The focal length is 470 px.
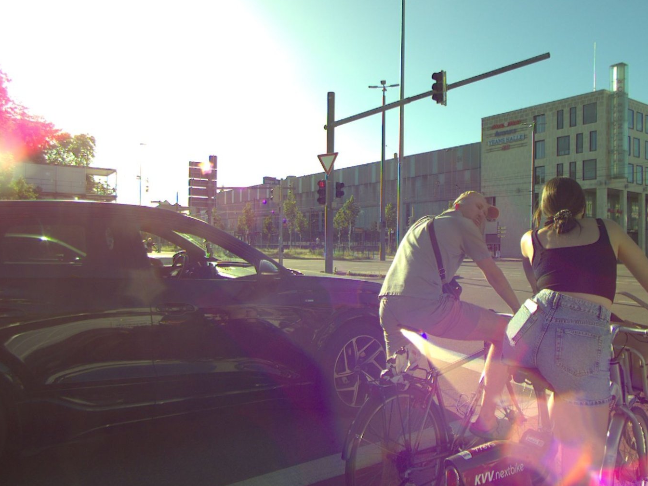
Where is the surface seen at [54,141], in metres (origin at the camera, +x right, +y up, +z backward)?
(-40.43, 14.59, -69.45)

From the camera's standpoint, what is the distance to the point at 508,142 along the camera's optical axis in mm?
71010

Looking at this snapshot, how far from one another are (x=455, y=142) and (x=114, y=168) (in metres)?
53.7

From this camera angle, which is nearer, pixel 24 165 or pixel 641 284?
pixel 641 284

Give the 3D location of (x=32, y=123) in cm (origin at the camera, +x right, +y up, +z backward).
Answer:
(-3862, 1523, -6110)

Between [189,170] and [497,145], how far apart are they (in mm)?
54452

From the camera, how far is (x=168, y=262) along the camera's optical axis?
15.0 feet

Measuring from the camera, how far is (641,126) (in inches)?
2659

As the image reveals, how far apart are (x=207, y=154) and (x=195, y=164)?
3.79ft

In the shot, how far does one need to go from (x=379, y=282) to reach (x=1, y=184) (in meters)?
28.4

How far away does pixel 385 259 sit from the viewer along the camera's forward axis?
8.45ft

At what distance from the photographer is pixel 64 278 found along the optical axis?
2.85 meters

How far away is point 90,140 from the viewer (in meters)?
65.4

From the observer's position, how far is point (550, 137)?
66.2m

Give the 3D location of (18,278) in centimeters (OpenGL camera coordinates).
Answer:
(-183, -20, -277)

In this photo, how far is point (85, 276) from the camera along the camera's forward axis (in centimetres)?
283

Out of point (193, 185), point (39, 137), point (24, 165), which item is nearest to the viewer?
point (193, 185)

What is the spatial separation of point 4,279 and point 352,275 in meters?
2.93

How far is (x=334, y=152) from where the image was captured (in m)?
16.2

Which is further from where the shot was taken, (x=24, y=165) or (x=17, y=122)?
(x=17, y=122)

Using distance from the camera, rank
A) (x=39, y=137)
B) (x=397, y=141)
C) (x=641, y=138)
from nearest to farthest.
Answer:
(x=397, y=141) < (x=39, y=137) < (x=641, y=138)

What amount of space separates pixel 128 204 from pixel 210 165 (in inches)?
1196

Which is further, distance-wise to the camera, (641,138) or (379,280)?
(641,138)
